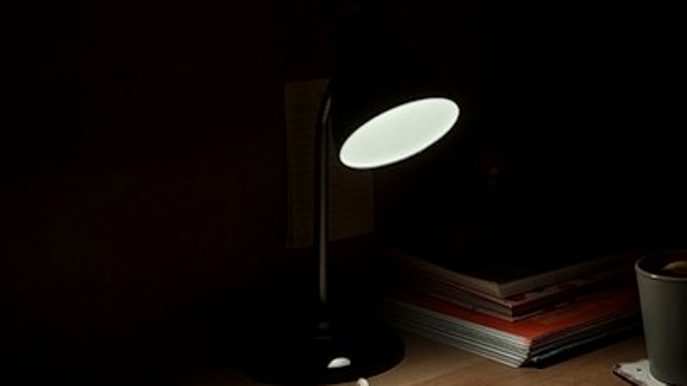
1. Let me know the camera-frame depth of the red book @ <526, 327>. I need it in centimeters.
157.6
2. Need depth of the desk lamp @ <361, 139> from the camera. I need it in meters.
1.558
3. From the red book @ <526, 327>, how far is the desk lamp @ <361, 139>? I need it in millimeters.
198
